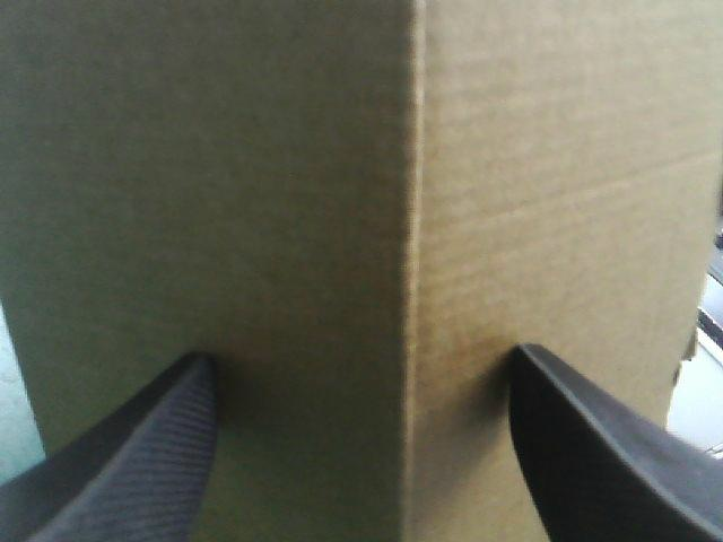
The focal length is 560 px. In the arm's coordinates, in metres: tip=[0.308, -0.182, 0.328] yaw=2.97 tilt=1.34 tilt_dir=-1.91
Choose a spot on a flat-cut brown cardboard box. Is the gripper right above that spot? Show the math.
Flat-cut brown cardboard box: pixel (350, 198)
Where the gripper would land: (364, 389)
Gap right in the picture: about -0.028 m
Gap up in the picture: about 0.002 m
Picture right, in the arm's axes = (cos(yaw), sin(yaw)) = (cos(2.97), sin(2.97)) = (-0.985, 0.171)
Picture up, in the arm's axes = (-sin(yaw), cos(yaw)) = (-0.171, -0.985)
Move = gap right * picture right + gap up * picture up = -0.028 * (-0.985, 0.171) + 0.002 * (-0.171, -0.985) = (0.027, -0.007) m
Target = tip + move = (0.308, -0.182) + (0.027, -0.007) = (0.335, -0.189) m
Length of the move = sqrt(0.027^2 + (-0.007)^2) = 0.028 m
Lined up (within 0.02 m)? 0.028 >= 0.02, so no
